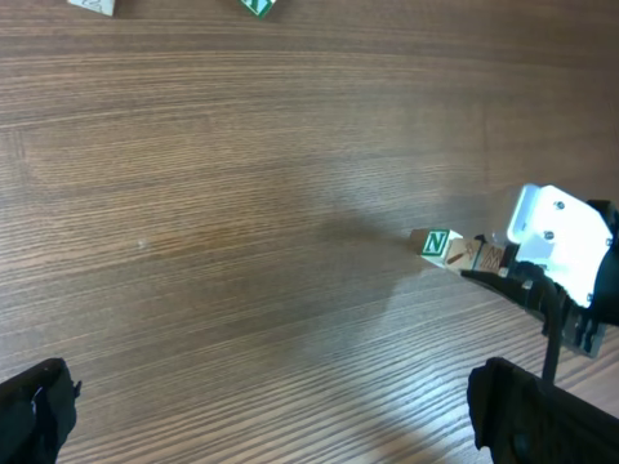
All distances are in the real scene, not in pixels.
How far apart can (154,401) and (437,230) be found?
0.303m

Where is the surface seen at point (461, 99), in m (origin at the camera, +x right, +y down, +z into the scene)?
(0.161, -0.141, 0.459)

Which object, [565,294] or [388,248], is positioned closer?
[565,294]

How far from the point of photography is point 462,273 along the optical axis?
0.380m

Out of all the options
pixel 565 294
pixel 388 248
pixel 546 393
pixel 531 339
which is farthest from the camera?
pixel 531 339

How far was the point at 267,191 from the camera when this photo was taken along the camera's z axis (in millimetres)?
352

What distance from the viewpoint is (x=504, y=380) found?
0.291ft

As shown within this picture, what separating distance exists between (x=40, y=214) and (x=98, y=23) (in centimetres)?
14.5

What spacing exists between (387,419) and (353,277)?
14.3 cm

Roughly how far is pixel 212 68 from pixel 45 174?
149 millimetres

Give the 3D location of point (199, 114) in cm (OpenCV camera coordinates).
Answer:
(-8.8, -9.4, 32.6)

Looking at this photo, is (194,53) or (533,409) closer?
(533,409)

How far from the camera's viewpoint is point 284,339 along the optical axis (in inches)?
14.09

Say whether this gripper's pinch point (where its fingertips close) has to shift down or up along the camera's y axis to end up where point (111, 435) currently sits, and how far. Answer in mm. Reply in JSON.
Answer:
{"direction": "down", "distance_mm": 114}

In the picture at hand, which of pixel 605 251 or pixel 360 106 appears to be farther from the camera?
pixel 360 106

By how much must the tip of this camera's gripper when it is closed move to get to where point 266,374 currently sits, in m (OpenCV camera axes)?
(-0.029, 0.086, 0.254)

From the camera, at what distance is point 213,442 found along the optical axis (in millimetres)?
327

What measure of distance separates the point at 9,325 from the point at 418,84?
41.2cm

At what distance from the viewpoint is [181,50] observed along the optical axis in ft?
1.050

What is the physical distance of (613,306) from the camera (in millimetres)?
280

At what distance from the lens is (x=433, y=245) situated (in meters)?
0.418

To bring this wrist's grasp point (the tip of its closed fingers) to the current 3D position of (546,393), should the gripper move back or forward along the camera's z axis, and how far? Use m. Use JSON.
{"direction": "back", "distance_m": 0.018}

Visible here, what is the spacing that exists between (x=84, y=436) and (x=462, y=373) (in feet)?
1.189

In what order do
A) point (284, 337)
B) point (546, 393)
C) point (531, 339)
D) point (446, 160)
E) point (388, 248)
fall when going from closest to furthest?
point (546, 393) < point (284, 337) < point (388, 248) < point (446, 160) < point (531, 339)

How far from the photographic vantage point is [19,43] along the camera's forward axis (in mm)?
269

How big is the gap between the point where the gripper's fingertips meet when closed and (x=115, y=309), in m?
0.242

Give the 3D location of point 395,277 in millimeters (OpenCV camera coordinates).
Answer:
(82, 44, 414)
